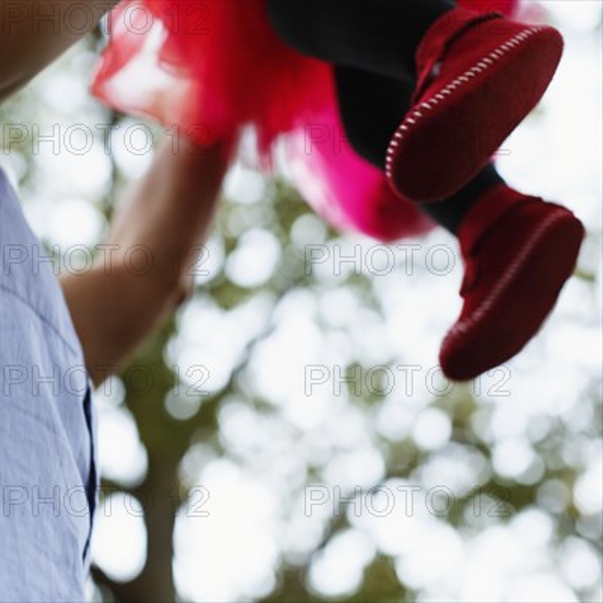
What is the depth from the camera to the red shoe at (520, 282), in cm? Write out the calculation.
Opposite edges: (530, 195), (462, 382)
Actual size across the view ≈ 13.0 cm
Size in pixels = sqrt((530 - 462)^2 + (382 - 195)^2) = 199 px
Focal length ≈ 4010 px
Depth = focal length * actual size / size in pixels = 4010 * 13.0 / 199 = 262.0 cm
